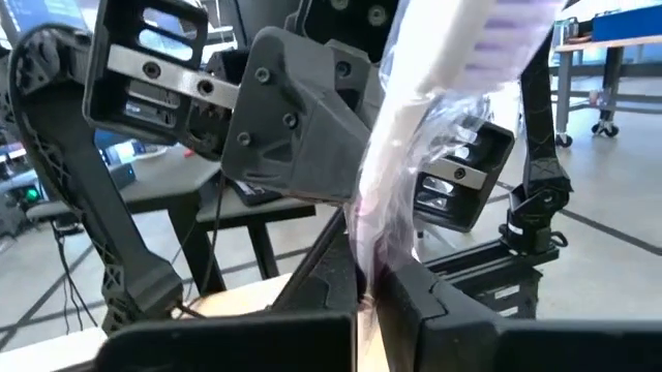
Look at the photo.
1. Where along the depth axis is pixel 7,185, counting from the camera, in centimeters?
The depth of pixel 7,185 is 368.5 centimeters.
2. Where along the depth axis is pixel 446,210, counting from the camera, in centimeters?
The depth of pixel 446,210 is 17.1 centimeters.
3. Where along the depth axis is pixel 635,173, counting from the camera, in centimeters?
The depth of pixel 635,173 is 265.2 centimeters.
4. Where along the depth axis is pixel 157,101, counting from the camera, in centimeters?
The depth of pixel 157,101 is 13.9 centimeters.
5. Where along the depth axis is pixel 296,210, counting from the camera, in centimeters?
The depth of pixel 296,210 is 82.5 centimeters.
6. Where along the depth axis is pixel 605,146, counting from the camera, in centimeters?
The depth of pixel 605,146 is 330.1 centimeters.
